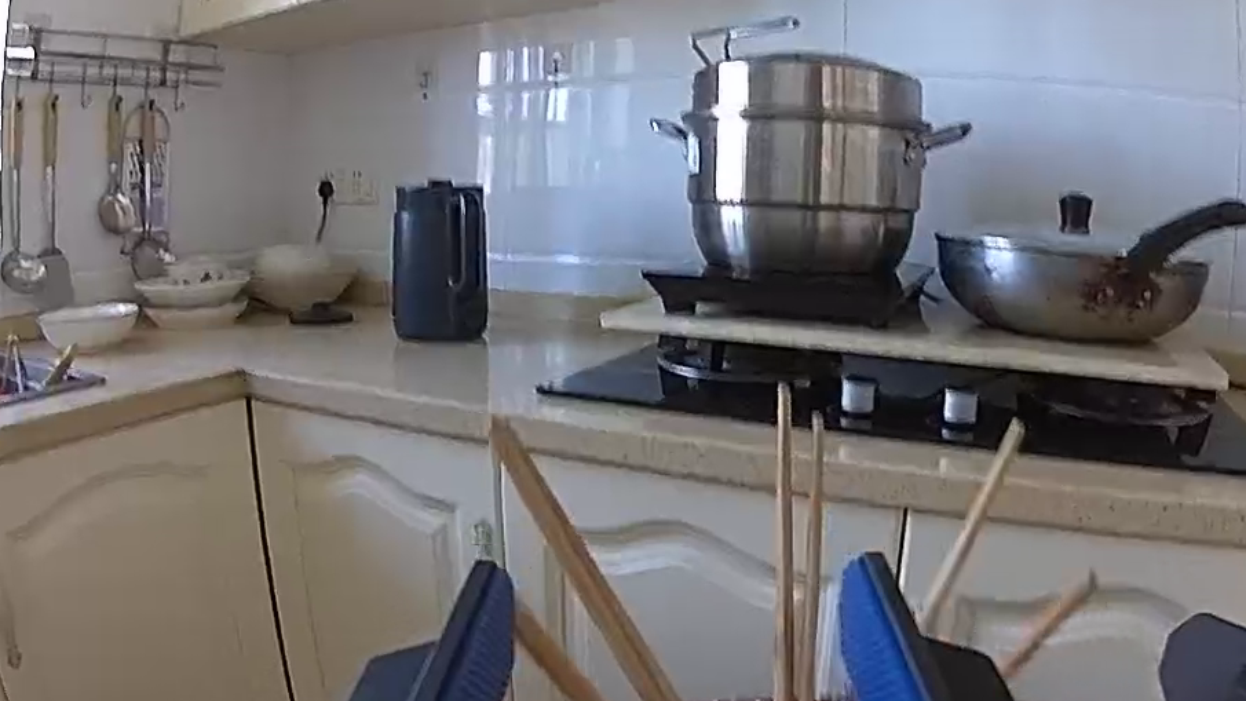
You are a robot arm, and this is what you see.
1. If I exchange the positions of the dark kettle at pixel 438,258 and the wok at pixel 1070,277, which way does the dark kettle at pixel 438,258 travel in this photo, right or left?
A: right B: left
A
2. A rope from the camera is just long enough to reach the dark kettle at pixel 438,258. Would it reach the wok at pixel 1070,277 too?
A: yes B: no
A
3. Reading this image like a line of English text, which would you reach first, the dark kettle at pixel 438,258 or the wok at pixel 1070,277?
A: the wok B: the dark kettle
B
